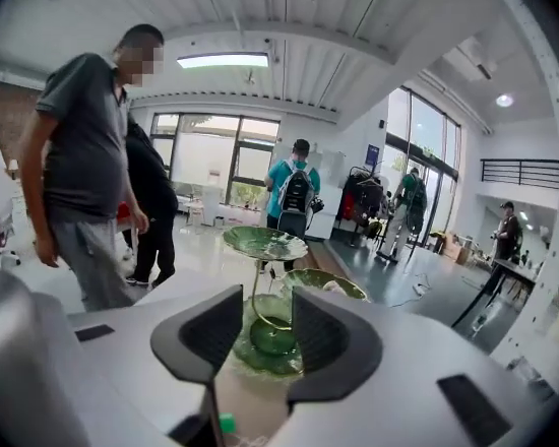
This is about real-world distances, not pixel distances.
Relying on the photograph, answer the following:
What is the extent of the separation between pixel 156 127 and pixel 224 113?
2.116 meters

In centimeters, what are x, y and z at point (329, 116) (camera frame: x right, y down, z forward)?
(109.4, -224.0, 274.9)

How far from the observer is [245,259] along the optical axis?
219.6 cm

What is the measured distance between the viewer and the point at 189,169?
3354 mm

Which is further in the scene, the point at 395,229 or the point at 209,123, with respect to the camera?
the point at 209,123

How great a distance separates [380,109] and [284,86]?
7.800ft

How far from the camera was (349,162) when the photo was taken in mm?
3030

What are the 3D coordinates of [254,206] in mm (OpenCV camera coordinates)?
(-591, -398, 3590)

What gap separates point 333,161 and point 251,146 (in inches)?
73.28

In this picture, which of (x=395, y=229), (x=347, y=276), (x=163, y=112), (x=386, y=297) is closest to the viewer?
(x=386, y=297)

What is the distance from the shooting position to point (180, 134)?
313.3 cm

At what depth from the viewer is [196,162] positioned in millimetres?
3319

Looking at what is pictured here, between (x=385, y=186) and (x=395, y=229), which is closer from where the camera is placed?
(x=395, y=229)

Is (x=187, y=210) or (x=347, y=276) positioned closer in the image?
(x=347, y=276)

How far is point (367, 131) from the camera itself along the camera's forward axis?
286.8cm

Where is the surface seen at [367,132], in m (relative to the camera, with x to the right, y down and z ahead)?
(2.002, -2.001, 2.874)

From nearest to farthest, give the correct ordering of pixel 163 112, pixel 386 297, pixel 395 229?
pixel 386 297
pixel 395 229
pixel 163 112

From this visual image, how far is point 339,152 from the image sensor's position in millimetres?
2660

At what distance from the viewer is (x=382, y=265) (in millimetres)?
2191

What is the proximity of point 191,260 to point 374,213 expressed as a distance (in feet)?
11.290

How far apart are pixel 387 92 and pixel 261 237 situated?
243.7cm

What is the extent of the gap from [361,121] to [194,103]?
3.843 metres

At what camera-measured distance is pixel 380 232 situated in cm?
323.9
